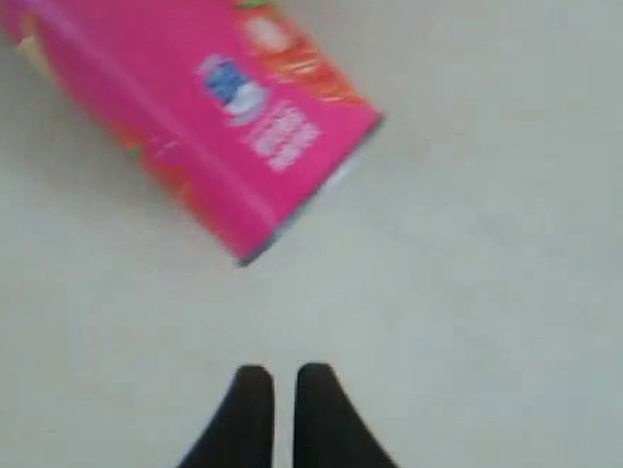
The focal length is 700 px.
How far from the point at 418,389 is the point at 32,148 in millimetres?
175

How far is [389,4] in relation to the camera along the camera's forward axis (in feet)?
0.897

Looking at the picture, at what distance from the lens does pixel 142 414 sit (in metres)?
0.268

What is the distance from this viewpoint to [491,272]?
11.03 inches

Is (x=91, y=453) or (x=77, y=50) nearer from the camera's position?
(x=77, y=50)

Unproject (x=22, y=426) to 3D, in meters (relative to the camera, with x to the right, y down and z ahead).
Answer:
(-0.109, 0.072, 0.264)

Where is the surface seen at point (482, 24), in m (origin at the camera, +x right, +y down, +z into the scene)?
(0.067, -0.082, 0.277)

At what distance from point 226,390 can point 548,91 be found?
0.565ft

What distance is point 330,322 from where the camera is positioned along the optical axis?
27.5 centimetres

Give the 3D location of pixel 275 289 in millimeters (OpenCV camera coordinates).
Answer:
(-14, 22, 272)

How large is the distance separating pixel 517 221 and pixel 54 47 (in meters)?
0.181

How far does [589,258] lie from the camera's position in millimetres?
284

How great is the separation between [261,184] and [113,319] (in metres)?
0.099

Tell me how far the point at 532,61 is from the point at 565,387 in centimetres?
12.9

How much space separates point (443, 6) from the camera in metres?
0.275

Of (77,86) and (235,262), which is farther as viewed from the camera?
(235,262)

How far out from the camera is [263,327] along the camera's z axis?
272 millimetres

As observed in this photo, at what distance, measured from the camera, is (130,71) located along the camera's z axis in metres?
0.204

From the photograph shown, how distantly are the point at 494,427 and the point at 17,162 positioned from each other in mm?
210

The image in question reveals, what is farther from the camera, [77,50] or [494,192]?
[494,192]

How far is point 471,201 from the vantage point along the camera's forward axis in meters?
0.279
